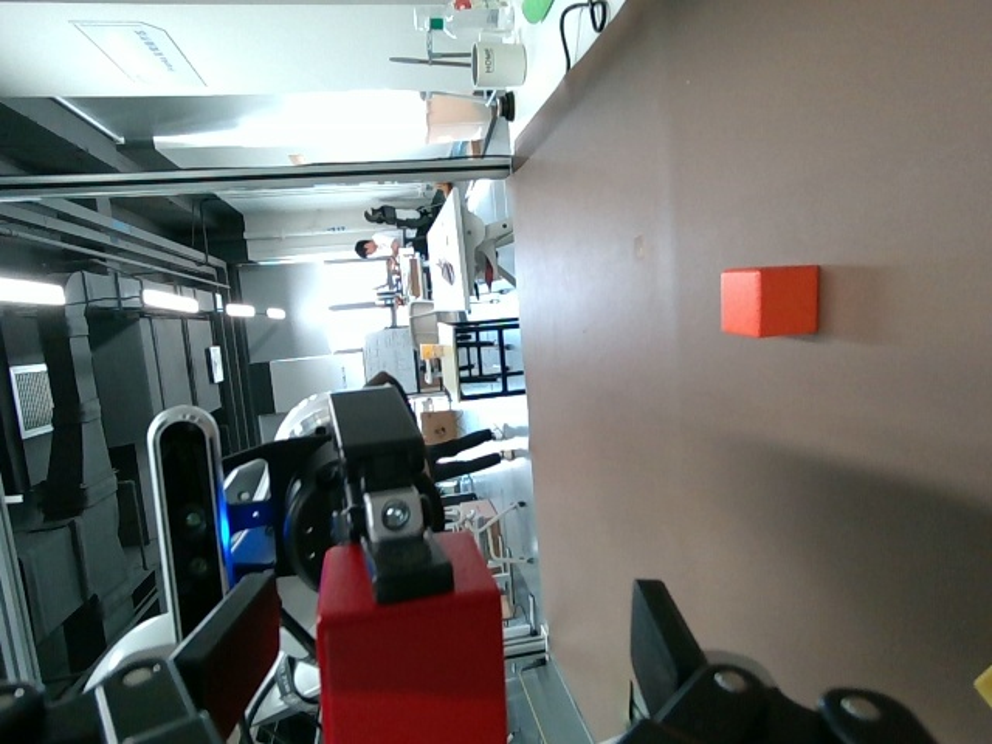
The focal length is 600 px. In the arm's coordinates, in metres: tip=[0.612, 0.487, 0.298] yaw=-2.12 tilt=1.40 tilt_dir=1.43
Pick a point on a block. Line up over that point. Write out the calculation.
Block: pixel (413, 667)
Going straight down, the gripper lands at: (460, 592)
Error right in the image: about 0.015 m (measured in the arm's xy plane; from this camera angle, the point appears left of the landing spot)
Error up in the image: about -0.007 m
Image right, in the arm's axes = (cos(yaw), sin(yaw)) = (cos(-2.12), sin(-2.12)) = (-0.522, -0.853)
Image up, in the arm's axes = (-sin(yaw), cos(yaw)) = (0.853, -0.522)
Move = error right * image right + error up * image up = 0.015 * (-0.522, -0.853) + (-0.007) * (0.853, -0.522) = (-0.014, -0.009) m
Goal = tip + move = (0.612, 0.487) + (-0.014, -0.009) = (0.598, 0.478) m
Length of the move = sqrt((-0.014)^2 + (-0.009)^2) = 0.017 m
Lined up before moving (within 0.02 m)? 0.017 < 0.02, so yes
